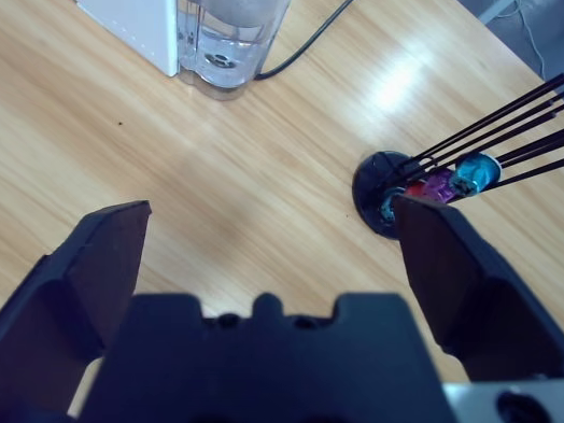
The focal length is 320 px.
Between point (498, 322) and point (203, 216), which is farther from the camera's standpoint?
point (203, 216)

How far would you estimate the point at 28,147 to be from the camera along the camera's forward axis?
0.933 feet

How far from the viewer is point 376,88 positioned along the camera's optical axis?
1.398ft

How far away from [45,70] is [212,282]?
10.49 inches

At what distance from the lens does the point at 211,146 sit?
34.0cm

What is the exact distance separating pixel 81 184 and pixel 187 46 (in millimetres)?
163

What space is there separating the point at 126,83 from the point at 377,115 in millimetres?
297

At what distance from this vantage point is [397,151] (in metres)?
0.414

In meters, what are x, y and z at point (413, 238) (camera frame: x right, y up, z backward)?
(0.043, -0.009, -0.107)

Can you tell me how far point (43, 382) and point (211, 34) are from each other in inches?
10.81

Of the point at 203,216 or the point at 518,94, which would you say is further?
the point at 518,94

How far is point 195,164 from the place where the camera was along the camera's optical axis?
33.0cm

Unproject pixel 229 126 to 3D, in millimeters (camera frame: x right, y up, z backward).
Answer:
(-58, 94, -352)

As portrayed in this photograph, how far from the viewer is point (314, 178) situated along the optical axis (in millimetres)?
370

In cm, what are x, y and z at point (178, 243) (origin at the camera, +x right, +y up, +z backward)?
(-10.1, -3.2, -30.7)

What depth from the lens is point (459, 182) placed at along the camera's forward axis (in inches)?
10.50

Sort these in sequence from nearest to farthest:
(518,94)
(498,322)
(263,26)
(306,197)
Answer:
(498,322), (263,26), (306,197), (518,94)

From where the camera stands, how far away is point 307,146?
1.233ft

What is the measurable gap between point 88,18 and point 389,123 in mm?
364

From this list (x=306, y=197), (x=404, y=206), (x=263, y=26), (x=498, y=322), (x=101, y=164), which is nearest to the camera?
(x=498, y=322)

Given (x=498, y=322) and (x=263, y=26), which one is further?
(x=263, y=26)

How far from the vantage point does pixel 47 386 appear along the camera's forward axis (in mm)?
66

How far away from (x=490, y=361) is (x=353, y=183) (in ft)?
1.036
